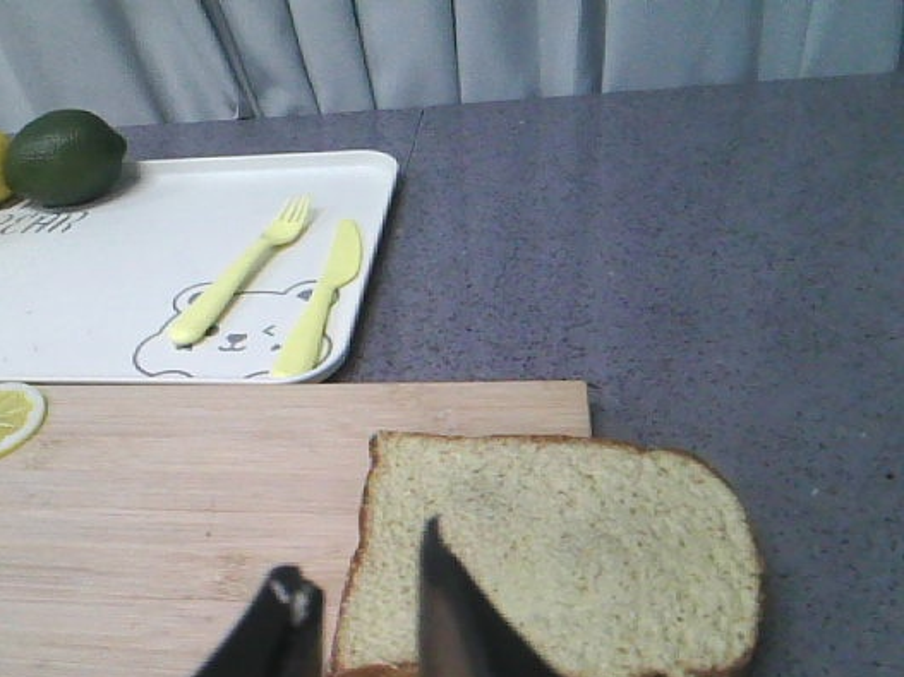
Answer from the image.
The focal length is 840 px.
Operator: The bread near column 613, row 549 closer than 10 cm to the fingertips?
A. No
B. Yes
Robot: A.
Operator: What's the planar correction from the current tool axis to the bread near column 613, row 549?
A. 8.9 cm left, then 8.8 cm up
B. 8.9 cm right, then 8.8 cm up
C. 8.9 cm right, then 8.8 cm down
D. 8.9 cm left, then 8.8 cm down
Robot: C.
